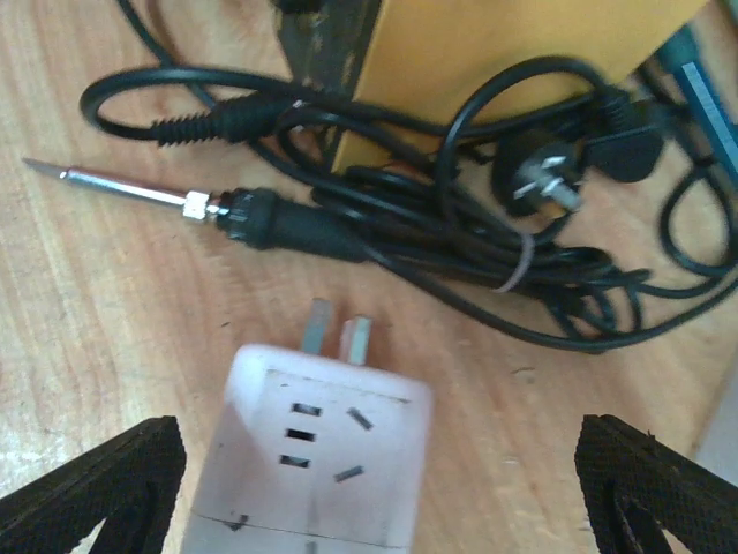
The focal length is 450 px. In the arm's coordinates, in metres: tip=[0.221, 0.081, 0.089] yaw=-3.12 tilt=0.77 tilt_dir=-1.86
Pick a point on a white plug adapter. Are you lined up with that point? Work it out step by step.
White plug adapter: at (311, 462)
Going straight down, the gripper lands at: (356, 435)
Error right in the picture ≈ -0.011 m
Error up in the picture ≈ -0.006 m
Picture right, in the arm's axes = (cos(yaw), sin(yaw)) = (cos(-3.12), sin(-3.12)) = (-1.000, -0.022)
Picture up, in the arm's axes = (-sin(yaw), cos(yaw)) = (0.022, -1.000)
Move = error right · picture right + error up · picture up = -0.011 · (-1.000, -0.022) + (-0.006) · (0.022, -1.000) = (0.011, 0.006) m
Goal = tip + move = (0.221, 0.081) + (0.011, 0.006) = (0.232, 0.087) m
Distance to move = √(0.011² + 0.006²) = 0.013 m
Lined up (within 0.02 m)? 0.013 < 0.02, so yes
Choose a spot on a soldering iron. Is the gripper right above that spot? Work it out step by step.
Soldering iron: at (150, 189)
Going straight down, the gripper lands at: (356, 435)
Error right in the picture ≈ -0.068 m
Error up in the picture ≈ 0.083 m
Picture right, in the arm's axes = (cos(yaw), sin(yaw)) = (cos(-3.12), sin(-3.12)) = (-1.000, -0.022)
Picture up, in the arm's axes = (-sin(yaw), cos(yaw)) = (0.022, -1.000)
Move = error right · picture right + error up · picture up = -0.068 · (-1.000, -0.022) + 0.083 · (0.022, -1.000) = (0.070, -0.082) m
Goal = tip + move = (0.221, 0.081) + (0.070, -0.082) = (0.291, -0.001) m
Distance to move = √(0.070² + (-0.082)²) = 0.108 m
Lined up (within 0.02 m)? 0.108 ≥ 0.02, so no
